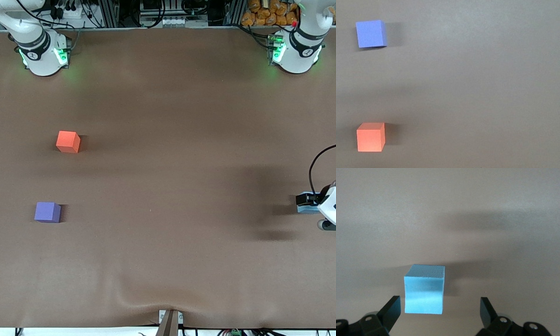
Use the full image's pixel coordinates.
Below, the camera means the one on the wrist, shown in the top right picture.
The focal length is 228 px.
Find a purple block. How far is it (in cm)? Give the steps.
Location: (370, 34)
Edge pixels: (370, 20), (372, 48)
Apparent size = √((372 − 370)² + (48 − 20)²) = 28 px
Physical size ≈ 6.3 cm
Distance from the camera = focal length × physical size / apparent size = 228 × 6.3 / 28 = 51.3 cm
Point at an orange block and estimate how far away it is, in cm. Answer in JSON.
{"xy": [370, 137], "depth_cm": 58.3}
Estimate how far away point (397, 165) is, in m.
0.658
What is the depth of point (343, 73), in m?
0.613
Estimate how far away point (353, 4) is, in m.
0.579
